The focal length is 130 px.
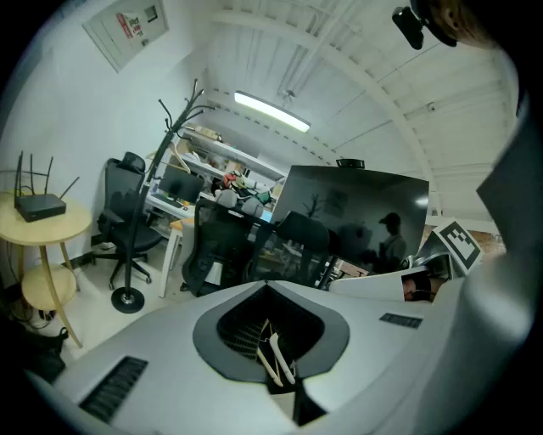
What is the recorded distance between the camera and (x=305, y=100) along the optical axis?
5.007ft

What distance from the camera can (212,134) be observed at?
171.1 cm

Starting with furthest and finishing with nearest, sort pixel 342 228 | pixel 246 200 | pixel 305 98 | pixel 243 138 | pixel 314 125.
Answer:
pixel 243 138, pixel 314 125, pixel 305 98, pixel 342 228, pixel 246 200

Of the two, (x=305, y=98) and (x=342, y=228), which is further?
(x=305, y=98)

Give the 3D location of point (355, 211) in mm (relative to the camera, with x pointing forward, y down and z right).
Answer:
(807, -22, 612)

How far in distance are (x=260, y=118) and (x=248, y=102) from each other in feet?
3.13

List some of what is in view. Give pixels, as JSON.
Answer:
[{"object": "wall notice", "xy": [127, 30]}]

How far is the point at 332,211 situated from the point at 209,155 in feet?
8.28

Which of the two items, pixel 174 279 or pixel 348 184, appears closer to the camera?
pixel 348 184

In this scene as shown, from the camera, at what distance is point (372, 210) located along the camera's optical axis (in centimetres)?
72.6

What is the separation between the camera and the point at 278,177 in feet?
7.84

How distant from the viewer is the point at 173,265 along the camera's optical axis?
137.9 centimetres

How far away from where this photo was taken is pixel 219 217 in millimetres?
760

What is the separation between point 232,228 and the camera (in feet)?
2.57

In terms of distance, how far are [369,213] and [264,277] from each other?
81.3cm

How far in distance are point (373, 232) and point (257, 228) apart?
0.76 metres

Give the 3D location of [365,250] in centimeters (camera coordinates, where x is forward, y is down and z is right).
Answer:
(69.2, 23.2, 61.9)

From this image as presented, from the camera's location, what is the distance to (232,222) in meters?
0.77
